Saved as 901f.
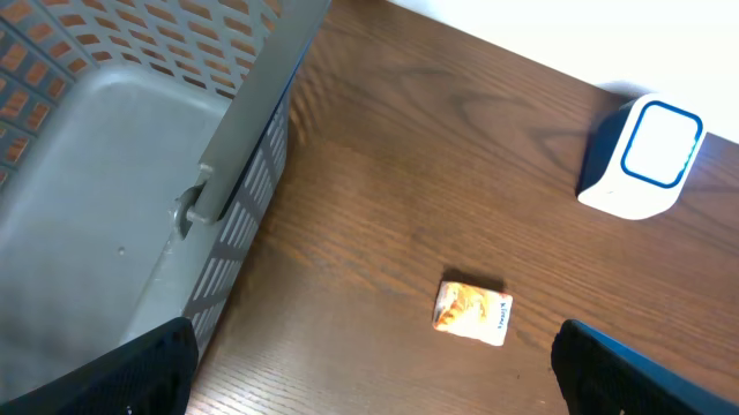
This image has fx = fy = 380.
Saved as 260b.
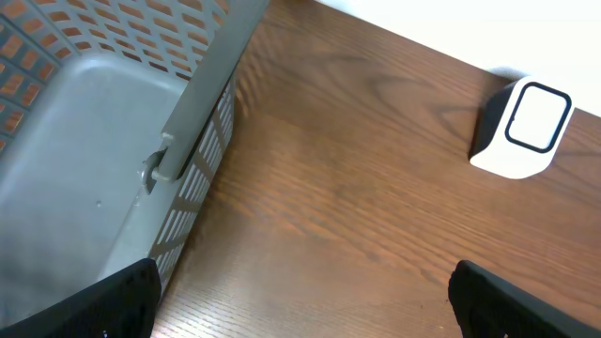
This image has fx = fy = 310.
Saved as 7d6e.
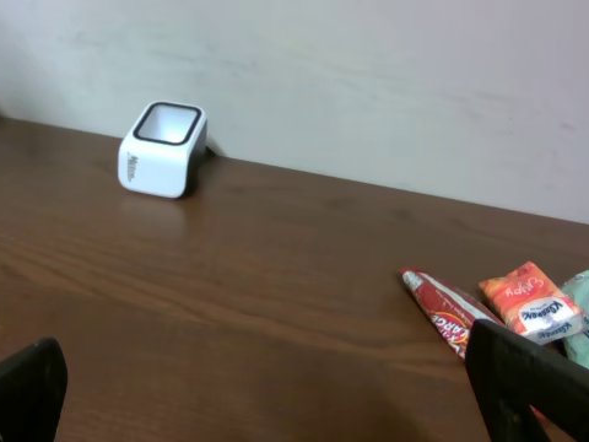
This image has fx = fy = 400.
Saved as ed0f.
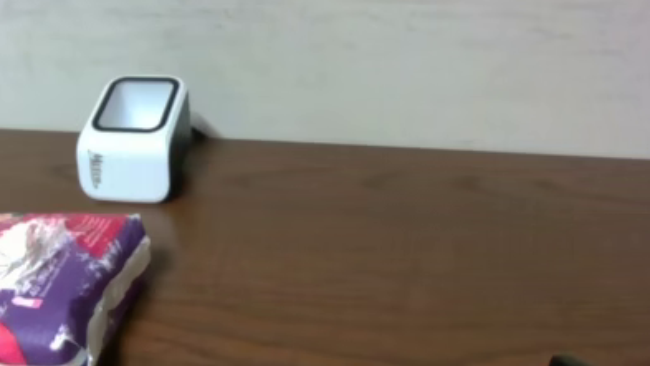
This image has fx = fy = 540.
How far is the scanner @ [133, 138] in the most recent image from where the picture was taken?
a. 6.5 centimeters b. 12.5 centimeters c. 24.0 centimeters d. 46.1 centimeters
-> d
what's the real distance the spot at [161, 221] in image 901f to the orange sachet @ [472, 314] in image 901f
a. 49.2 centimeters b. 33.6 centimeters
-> b
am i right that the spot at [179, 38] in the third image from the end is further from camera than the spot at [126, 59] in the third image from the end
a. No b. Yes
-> a
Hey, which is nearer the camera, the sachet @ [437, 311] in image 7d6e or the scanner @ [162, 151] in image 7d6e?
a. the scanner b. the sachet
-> b
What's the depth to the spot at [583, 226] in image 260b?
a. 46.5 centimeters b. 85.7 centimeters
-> a
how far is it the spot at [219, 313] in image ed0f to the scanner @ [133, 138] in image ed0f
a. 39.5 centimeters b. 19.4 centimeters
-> b
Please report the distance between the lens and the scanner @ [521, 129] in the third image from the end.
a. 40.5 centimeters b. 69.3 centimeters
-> a
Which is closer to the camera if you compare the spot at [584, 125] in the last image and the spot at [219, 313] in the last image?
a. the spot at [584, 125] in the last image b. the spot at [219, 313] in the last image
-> b
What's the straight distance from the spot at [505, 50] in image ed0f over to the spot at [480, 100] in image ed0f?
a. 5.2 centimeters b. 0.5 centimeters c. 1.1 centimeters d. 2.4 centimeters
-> a
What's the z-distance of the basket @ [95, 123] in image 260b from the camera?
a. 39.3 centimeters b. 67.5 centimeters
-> a
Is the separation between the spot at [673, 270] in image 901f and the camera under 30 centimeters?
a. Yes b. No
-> b
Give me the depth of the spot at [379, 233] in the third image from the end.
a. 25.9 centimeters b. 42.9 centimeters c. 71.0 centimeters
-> b
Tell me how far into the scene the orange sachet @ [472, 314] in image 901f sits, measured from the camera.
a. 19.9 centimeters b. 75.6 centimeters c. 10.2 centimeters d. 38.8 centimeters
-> d
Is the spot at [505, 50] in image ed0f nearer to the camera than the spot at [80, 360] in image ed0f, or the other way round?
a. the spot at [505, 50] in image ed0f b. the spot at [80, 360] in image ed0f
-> b
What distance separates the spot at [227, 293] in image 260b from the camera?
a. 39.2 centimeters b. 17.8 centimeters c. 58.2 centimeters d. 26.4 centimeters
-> a
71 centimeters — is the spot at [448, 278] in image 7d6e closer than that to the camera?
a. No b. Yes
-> b
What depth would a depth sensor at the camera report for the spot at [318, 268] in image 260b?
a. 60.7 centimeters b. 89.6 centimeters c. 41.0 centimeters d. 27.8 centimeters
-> c
